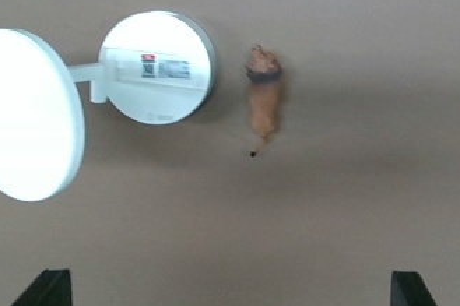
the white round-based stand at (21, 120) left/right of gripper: left
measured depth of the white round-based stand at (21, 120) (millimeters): 357
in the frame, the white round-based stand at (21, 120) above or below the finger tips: above
